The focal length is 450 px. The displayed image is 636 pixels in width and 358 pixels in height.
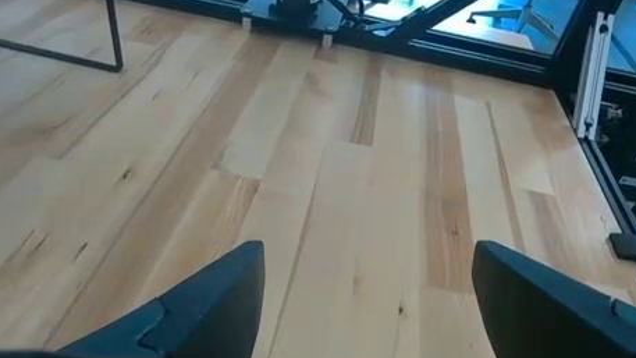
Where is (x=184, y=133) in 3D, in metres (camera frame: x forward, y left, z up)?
(0.414, 0.121, 0.042)

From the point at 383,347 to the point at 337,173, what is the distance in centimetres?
16.6

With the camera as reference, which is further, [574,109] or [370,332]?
[574,109]

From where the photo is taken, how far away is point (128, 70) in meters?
0.484

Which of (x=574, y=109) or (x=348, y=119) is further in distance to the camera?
(x=574, y=109)

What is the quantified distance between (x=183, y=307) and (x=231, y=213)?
0.278 m

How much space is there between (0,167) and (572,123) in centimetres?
57.6

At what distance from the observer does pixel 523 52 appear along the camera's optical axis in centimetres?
60.8

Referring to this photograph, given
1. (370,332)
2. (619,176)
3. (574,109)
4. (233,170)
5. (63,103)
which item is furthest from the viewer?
(619,176)

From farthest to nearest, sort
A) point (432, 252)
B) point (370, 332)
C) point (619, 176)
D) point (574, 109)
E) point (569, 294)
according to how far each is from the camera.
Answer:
1. point (619, 176)
2. point (574, 109)
3. point (432, 252)
4. point (370, 332)
5. point (569, 294)

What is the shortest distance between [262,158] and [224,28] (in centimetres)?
27.2

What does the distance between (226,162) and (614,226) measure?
34.9 centimetres

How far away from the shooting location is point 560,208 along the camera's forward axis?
401 mm

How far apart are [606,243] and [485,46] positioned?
338mm

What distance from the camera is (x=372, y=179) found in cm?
39.7

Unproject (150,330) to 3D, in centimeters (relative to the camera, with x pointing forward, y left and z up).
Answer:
(6.3, 2.3, -2.1)

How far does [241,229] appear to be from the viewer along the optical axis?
13.13 inches

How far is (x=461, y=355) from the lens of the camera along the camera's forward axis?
0.906 feet

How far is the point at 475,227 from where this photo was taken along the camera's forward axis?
1.203 feet

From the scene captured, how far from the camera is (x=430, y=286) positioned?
1.034 ft

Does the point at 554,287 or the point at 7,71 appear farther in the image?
the point at 7,71

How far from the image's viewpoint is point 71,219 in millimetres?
321

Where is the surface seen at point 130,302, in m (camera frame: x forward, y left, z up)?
(0.277, 0.114, -0.075)
